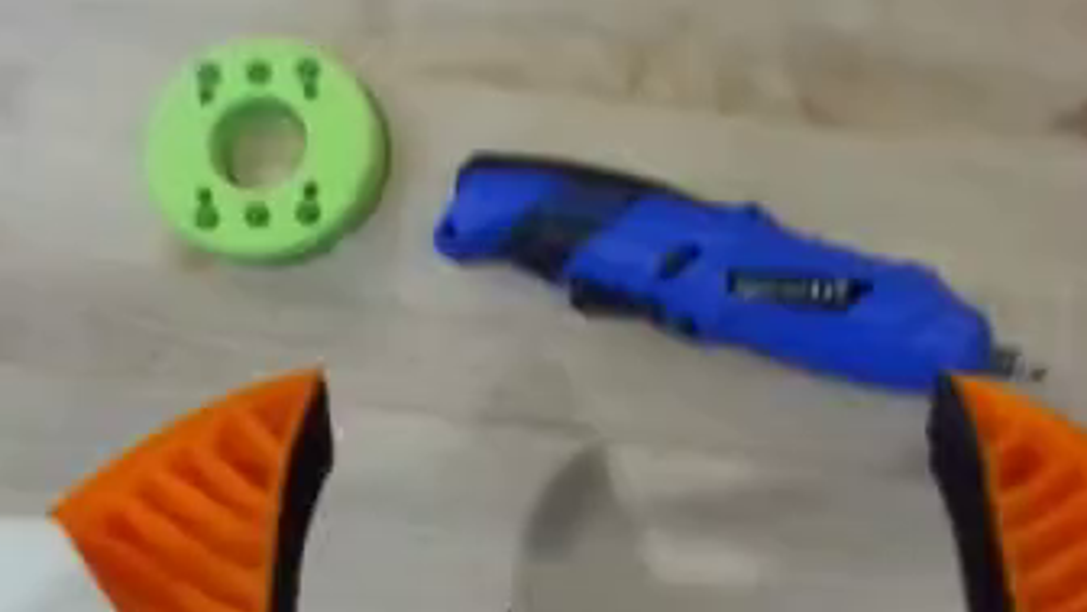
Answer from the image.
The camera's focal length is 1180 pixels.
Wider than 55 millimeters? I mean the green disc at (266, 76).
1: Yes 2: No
1: Yes
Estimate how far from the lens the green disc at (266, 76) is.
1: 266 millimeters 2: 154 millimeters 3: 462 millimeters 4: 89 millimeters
3: 462 millimeters
